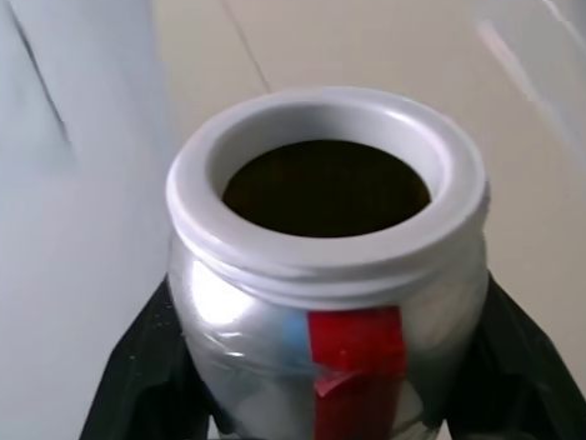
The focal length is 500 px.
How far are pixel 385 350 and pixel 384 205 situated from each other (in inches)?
1.44

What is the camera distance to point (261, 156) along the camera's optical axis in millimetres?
92

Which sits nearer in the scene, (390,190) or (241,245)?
(241,245)

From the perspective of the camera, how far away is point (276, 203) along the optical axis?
98 mm

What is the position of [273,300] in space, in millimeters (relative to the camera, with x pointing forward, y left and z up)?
(67, 3, -11)

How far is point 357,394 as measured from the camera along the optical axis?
0.070m

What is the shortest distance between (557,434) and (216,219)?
0.056m

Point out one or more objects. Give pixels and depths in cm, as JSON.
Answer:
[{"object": "silvery bottle", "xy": [325, 279], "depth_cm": 6.3}]

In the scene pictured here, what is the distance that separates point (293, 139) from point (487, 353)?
5.0cm

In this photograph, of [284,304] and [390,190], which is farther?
[390,190]

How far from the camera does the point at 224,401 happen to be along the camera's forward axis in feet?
0.269

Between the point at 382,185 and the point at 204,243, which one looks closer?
the point at 204,243

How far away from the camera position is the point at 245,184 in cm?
9.3

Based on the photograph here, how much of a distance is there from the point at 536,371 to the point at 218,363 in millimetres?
49

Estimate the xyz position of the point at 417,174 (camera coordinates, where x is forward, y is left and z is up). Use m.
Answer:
(0.088, -0.022, 0.008)

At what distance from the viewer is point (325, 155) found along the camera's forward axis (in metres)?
0.095

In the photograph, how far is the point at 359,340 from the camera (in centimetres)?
6.6

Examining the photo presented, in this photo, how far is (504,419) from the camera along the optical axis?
79 mm
